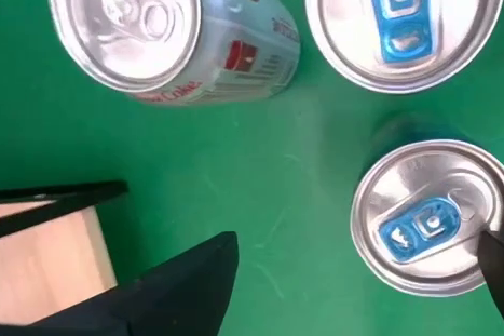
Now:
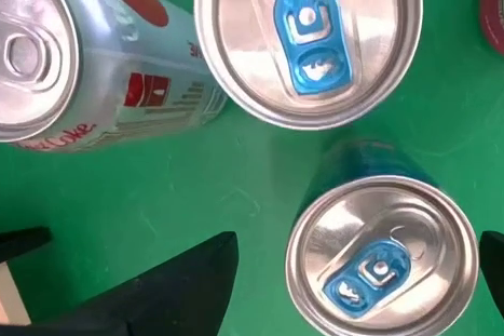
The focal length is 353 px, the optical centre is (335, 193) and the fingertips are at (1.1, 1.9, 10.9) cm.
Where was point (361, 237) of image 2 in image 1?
[422, 191]
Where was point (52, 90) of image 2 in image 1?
[173, 50]
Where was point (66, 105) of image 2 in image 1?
[185, 63]
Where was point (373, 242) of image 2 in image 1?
[432, 198]
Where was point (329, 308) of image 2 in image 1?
[379, 249]
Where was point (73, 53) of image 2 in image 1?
[196, 19]
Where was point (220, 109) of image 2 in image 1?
[287, 83]
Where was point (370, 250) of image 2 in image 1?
[428, 204]
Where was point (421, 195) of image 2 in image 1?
[480, 164]
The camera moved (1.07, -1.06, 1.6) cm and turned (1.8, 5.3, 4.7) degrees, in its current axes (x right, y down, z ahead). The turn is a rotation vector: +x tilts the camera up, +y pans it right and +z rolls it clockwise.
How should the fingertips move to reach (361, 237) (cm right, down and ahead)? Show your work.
Same point in image 1: (422, 191)
Lens distortion: small
With the camera's turn undone = (422, 191) rotated by (-1.8, -5.3, -4.7) degrees = (388, 196)
Shift in y = 196 − 237 = -41 px
Pixels from centre = 196 − 193 = 3 px
Depth = (focal length × move down − pixels from centre × move ahead) ÷ shift = (353 × (-1.06) − 3 × 1.6) ÷ (-41) = (-374.18 − 4.8) ÷ (-41) = -378.98 ÷ (-41) = 9.2 cm
Right of the camera = (x − centre x) × depth ÷ focal length = (361 − 335) × 9.2 ÷ 353 = 0.7 cm
Down from the camera = (y − centre y) × depth ÷ focal length = (237 − 193) × 9.2 ÷ 353 = 1.1 cm
Offset = (right, down, depth) − fingertips = (0.7, 1.1, 9.2) − (1.1, 1.9, 10.9) = (-0.4, -0.8, -1.7) cm
Between the fingers? maybe
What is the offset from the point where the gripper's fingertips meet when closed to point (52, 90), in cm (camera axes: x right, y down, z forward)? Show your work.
Same point in image 1: (173, 50)
Lens distortion: small
With the camera's turn undone = (173, 50) rotated by (-1.8, -5.3, -4.7) degrees = (122, 72)
Shift in x = 122 − 52 = 70 px
Pixels from centre = 122 − 335 = -213 px
Depth = (focal length × move right − pixels from centre × move ahead) ÷ shift = (353 × 1.07 − (-213) × 1.6) ÷ 70 = (377.71 − (-340.8)) ÷ 70 = 718.51 ÷ 70 = 10.3 cm
Right of the camera ≈ -8.4 cm
Down from the camera ≈ -3.1 cm
Offset = (right, down, depth) − fingertips = (-8.4, -3.1, 10.3) − (1.1, 1.9, 10.9) = (-9.5, -5.0, -0.6) cm
Between the fingers? no
